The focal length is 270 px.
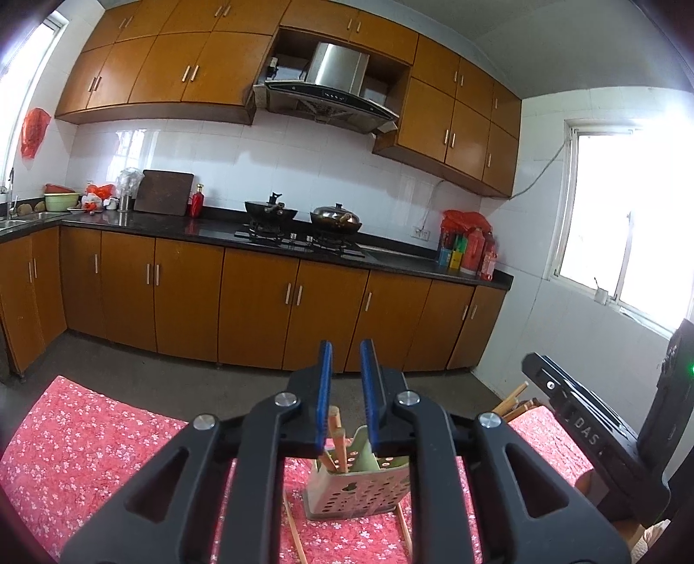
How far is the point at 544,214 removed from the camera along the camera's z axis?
4.866ft

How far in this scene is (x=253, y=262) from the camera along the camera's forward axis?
4.041ft

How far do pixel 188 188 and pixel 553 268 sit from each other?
2.548m

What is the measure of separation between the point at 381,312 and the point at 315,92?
1294 mm

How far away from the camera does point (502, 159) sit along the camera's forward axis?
65.58 inches

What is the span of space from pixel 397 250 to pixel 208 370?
1570 mm

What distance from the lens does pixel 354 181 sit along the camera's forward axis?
1.803 meters

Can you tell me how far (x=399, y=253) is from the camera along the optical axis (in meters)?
1.985

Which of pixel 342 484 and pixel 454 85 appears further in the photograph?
pixel 454 85

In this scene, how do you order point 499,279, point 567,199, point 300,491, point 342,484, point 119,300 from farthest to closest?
1. point 499,279
2. point 567,199
3. point 119,300
4. point 300,491
5. point 342,484

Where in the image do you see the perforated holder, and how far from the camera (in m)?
(360, 490), 0.225 m

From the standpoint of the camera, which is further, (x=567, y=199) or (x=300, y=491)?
(x=567, y=199)

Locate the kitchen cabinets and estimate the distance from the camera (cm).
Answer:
(260, 300), 129.9 cm

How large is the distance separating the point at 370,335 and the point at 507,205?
153.6 cm

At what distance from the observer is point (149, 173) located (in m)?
1.324

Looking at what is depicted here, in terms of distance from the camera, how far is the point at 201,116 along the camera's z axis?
128.0 centimetres

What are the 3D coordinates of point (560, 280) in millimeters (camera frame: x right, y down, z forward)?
(1452, -20, 1373)

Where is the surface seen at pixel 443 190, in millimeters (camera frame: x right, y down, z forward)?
(805, -765, 2007)

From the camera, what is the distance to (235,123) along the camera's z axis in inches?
57.28
